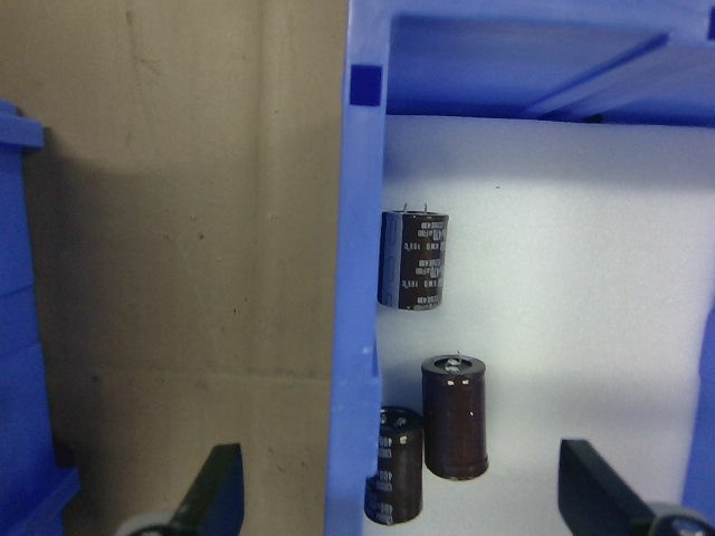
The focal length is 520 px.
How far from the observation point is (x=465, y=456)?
237 millimetres

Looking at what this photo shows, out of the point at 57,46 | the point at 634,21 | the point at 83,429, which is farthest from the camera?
the point at 83,429

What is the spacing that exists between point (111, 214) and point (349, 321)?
0.622 feet

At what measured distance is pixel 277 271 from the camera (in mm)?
279

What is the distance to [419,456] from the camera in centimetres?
24.3

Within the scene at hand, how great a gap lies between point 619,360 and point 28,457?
1.016ft

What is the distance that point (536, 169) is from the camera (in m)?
0.258

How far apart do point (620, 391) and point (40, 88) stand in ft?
1.126

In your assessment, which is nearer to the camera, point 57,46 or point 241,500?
point 241,500

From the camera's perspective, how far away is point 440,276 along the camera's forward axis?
233 millimetres

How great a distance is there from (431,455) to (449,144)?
150 millimetres

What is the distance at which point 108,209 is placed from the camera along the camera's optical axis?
27.3 cm

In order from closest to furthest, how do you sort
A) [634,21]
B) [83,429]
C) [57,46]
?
[634,21] < [57,46] < [83,429]

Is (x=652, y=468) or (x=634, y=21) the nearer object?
(x=634, y=21)

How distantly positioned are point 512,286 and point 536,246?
0.079 feet

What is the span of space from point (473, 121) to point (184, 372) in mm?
203

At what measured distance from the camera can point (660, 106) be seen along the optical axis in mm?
215

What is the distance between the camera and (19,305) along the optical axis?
0.262m

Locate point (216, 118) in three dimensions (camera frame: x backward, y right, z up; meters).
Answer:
(-0.267, -0.075, 0.077)

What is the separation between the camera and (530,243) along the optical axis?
0.264 metres

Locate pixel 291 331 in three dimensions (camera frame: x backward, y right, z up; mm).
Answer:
(-283, -39, -35)

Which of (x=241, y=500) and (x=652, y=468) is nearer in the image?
(x=241, y=500)

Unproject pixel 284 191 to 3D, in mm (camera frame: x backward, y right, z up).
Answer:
(-272, -41, 40)
